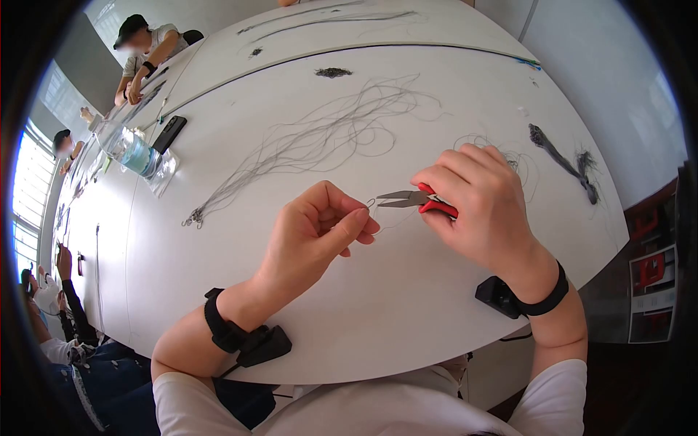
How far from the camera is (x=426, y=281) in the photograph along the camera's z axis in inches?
9.50

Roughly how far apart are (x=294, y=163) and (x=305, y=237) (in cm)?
16.5

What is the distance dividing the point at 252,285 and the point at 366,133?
258 mm

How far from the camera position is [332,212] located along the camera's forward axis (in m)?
0.22

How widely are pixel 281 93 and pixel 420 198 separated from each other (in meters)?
0.34

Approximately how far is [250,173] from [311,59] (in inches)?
11.58

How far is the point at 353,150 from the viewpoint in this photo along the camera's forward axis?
310 mm

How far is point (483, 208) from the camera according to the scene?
0.14 meters

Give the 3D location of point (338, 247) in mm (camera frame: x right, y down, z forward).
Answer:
(-13, 25, 181)

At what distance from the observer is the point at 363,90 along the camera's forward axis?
0.35 meters

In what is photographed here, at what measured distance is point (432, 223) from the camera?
0.626ft

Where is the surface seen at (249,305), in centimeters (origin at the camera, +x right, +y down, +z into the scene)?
(-9.2, 7.8, 17.0)

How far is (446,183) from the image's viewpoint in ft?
0.53

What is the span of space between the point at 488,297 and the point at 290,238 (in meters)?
0.21

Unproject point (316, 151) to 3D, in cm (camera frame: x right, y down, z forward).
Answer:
(-5.5, -9.6, 31.1)

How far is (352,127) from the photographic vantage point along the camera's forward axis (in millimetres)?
322

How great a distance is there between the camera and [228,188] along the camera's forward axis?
0.30 meters

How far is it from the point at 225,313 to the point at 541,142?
552mm
